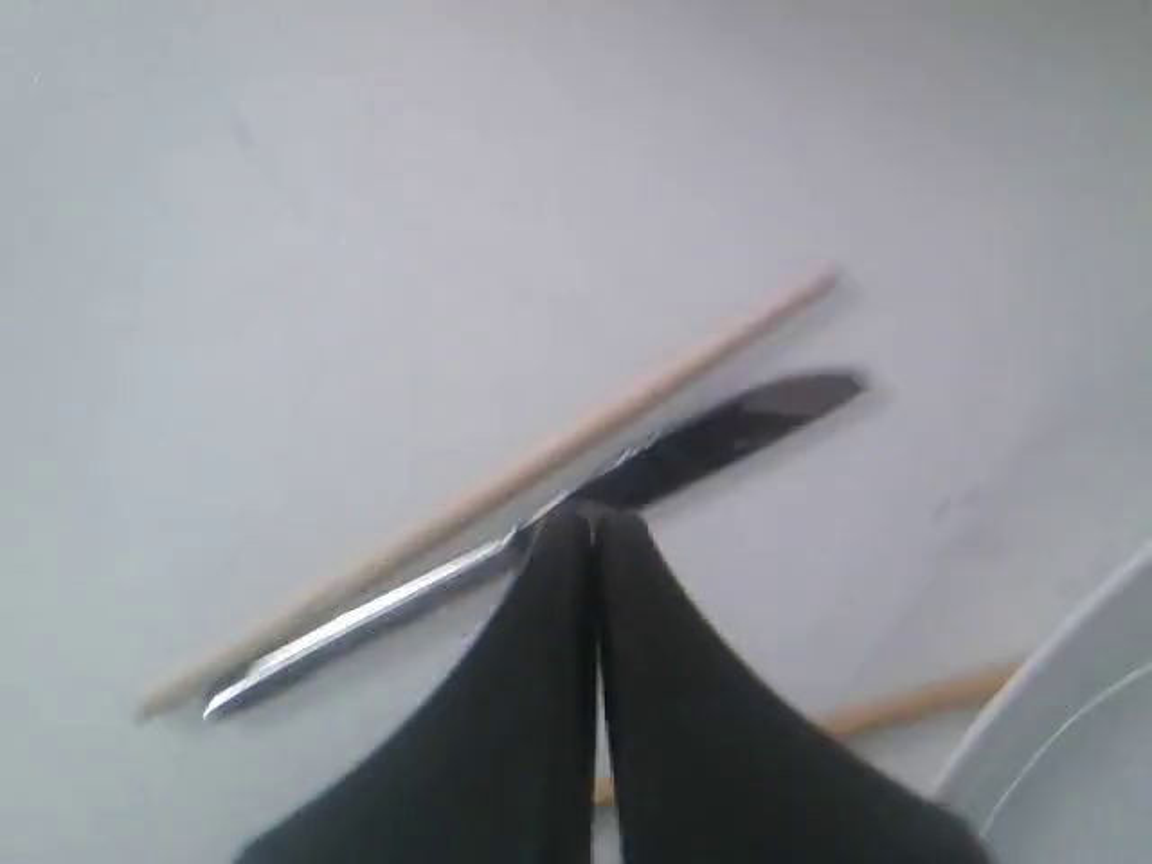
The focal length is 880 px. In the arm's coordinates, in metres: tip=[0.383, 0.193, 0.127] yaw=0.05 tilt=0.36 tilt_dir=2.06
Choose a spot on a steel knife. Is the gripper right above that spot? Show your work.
Steel knife: pixel (711, 447)
Going straight down, the gripper lands at: (643, 501)
Gap right in the image ≈ 0.019 m
Gap up in the image ≈ 0.016 m
Image right, in the arm's axes = (cos(yaw), sin(yaw)) = (cos(0.05), sin(0.05)) = (0.999, 0.050)
Image up, in the arm's axes = (-sin(yaw), cos(yaw)) = (-0.050, 0.999)
Move = gap right × image right + gap up × image up = 0.019 × (0.999, 0.050) + 0.016 × (-0.050, 0.999) = (0.018, 0.017) m
Target = tip + move = (0.383, 0.193) + (0.018, 0.017) = (0.401, 0.210) m
Length of the move = √(0.018² + 0.017²) = 0.025 m
Lined up (within 0.02 m)? 0.025 ≥ 0.02, so no
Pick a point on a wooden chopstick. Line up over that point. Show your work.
Wooden chopstick: pixel (504, 481)
Going straight down, the gripper lands at: (643, 501)
Gap right in the image ≈ -0.040 m
Gap up in the image ≈ 0.004 m
Image right, in the arm's axes = (cos(yaw), sin(yaw)) = (cos(0.05), sin(0.05)) = (0.999, 0.050)
Image up, in the arm's axes = (-sin(yaw), cos(yaw)) = (-0.050, 0.999)
Move = gap right × image right + gap up × image up = -0.040 × (0.999, 0.050) + 0.004 × (-0.050, 0.999) = (-0.040, 0.002) m
Target = tip + move = (0.383, 0.193) + (-0.040, 0.002) = (0.343, 0.195) m
Length of the move = √((-0.040)² + 0.002²) = 0.040 m
Lined up to begin with (within 0.02 m)? 0.040 ≥ 0.02, so no
